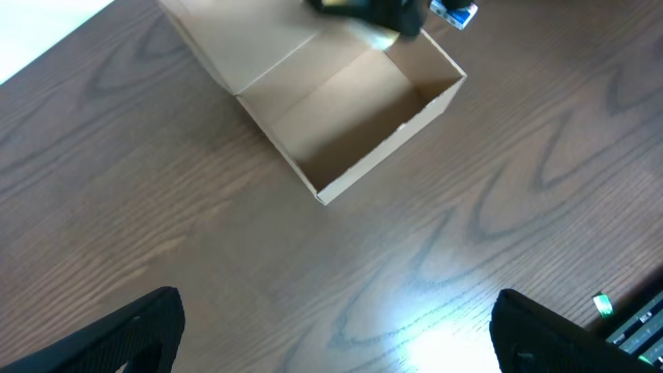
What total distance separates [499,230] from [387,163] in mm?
157

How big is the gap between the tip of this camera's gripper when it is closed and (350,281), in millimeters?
322

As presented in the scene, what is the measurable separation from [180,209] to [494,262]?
395mm

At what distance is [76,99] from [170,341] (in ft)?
1.71

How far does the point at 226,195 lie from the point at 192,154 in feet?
0.24

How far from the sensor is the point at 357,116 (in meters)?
0.43

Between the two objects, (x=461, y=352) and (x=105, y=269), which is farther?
(x=105, y=269)

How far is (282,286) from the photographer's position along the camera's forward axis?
411 millimetres

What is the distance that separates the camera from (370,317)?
39.9 cm

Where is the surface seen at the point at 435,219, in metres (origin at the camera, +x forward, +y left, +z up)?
(0.410, -0.124, -0.039)

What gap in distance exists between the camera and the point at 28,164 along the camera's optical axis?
0.46m

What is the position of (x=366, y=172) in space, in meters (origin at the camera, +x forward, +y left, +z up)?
(0.418, -0.040, 0.018)

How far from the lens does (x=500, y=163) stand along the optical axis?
16.29 inches

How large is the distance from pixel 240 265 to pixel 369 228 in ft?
0.55

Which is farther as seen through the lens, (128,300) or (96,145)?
(96,145)

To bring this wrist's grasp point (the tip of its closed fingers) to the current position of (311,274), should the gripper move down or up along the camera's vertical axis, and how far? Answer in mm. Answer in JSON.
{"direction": "down", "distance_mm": 73}

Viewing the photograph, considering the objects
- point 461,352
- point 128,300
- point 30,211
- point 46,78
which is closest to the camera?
point 461,352

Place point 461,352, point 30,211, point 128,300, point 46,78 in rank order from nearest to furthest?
point 461,352 < point 128,300 < point 30,211 < point 46,78

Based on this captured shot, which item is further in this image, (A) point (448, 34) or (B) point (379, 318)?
(A) point (448, 34)

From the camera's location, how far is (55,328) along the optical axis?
42.3cm

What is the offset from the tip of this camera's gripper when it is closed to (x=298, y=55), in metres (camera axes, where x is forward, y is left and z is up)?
(0.256, 0.036, 0.171)

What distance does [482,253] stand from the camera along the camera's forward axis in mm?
400

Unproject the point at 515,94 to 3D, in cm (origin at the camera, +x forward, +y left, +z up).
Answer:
(42.5, -23.1, 11.7)

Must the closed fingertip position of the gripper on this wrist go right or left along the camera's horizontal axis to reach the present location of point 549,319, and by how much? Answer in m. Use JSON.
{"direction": "right", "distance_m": 0.048}

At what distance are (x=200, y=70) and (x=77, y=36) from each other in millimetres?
199

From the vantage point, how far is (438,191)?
0.41 meters

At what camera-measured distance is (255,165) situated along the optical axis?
43.6cm
